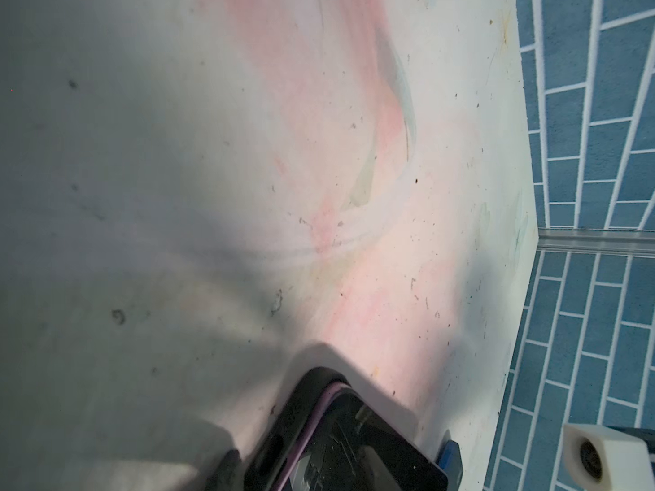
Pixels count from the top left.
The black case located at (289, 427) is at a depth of 11 centimeters.
